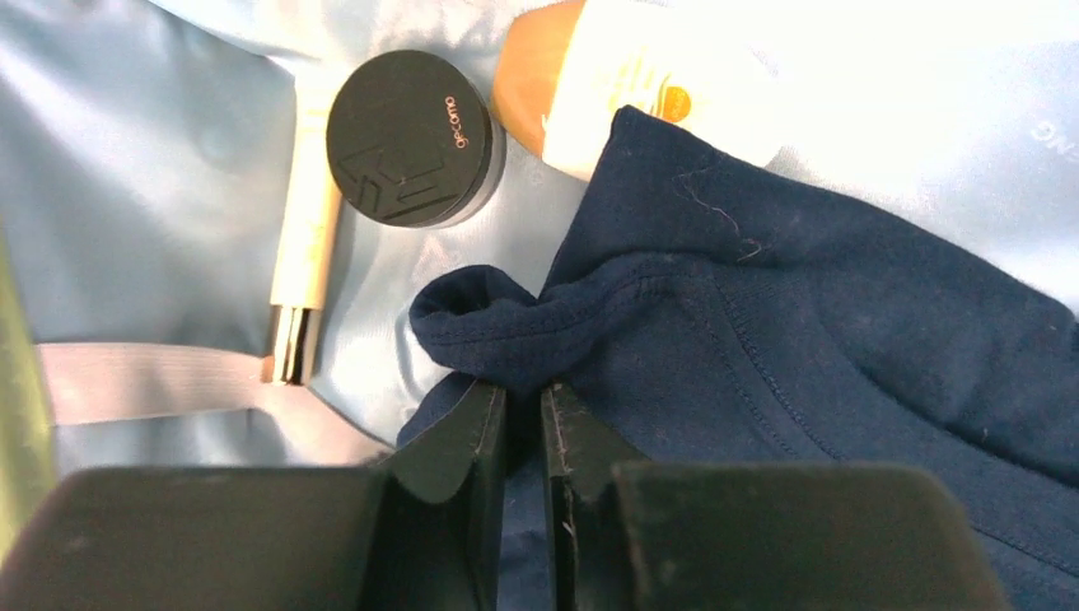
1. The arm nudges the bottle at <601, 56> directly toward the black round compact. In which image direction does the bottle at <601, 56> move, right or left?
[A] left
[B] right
A
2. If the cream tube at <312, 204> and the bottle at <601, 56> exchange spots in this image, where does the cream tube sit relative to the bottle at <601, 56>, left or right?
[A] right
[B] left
A
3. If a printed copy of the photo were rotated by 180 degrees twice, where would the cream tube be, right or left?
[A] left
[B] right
A
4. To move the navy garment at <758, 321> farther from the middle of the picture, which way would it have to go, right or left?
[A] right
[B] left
A
